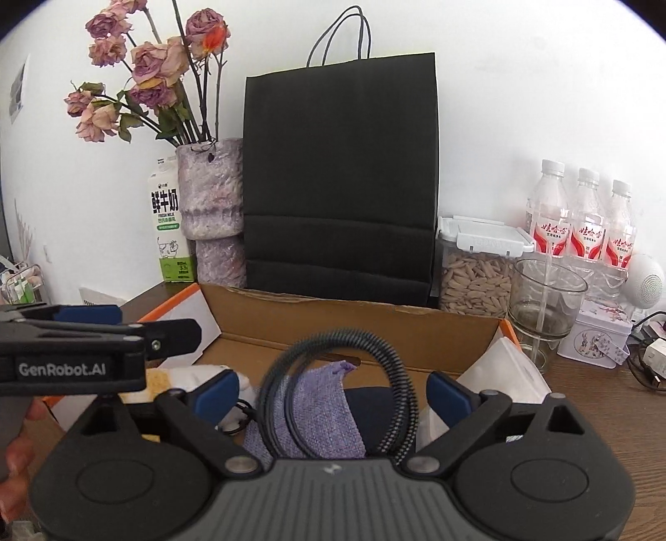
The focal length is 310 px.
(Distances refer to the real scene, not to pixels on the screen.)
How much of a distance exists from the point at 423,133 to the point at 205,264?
369 mm

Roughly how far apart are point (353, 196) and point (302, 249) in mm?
98

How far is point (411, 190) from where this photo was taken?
12.18 inches

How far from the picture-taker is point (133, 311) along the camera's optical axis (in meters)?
0.428

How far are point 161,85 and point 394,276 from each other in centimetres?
38.2

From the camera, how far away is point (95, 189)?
66.6cm

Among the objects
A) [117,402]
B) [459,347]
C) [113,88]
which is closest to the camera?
[117,402]

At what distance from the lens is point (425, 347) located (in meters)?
0.286

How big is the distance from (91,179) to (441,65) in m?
0.935

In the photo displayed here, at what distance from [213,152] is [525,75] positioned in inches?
17.83

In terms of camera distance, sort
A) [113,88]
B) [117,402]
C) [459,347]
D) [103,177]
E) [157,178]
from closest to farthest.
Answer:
[117,402] → [459,347] → [157,178] → [113,88] → [103,177]

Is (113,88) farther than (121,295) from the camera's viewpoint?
No

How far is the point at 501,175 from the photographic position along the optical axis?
0.362 m

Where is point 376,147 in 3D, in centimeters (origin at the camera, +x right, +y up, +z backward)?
(4.7, 16.7, -30.7)

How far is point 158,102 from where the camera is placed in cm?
29.4

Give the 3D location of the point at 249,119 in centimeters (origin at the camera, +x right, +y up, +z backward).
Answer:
(-11.1, 23.9, -34.6)

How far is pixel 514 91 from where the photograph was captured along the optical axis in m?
0.299

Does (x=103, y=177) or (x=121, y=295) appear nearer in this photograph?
(x=103, y=177)

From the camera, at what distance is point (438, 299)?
36.6 centimetres

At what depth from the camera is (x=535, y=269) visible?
292 millimetres

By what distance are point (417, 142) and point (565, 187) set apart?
8.76 inches

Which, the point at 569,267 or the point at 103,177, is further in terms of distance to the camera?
the point at 103,177

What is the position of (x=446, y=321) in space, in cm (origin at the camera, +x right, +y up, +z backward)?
(10.2, -1.9, -26.8)
